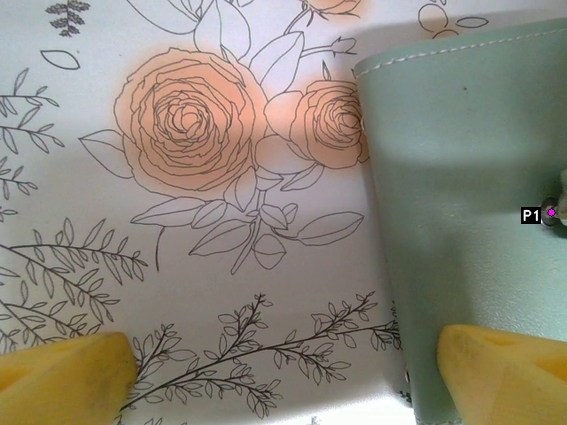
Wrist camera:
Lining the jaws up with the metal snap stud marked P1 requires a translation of 3 inches to the right and 1 inch up.
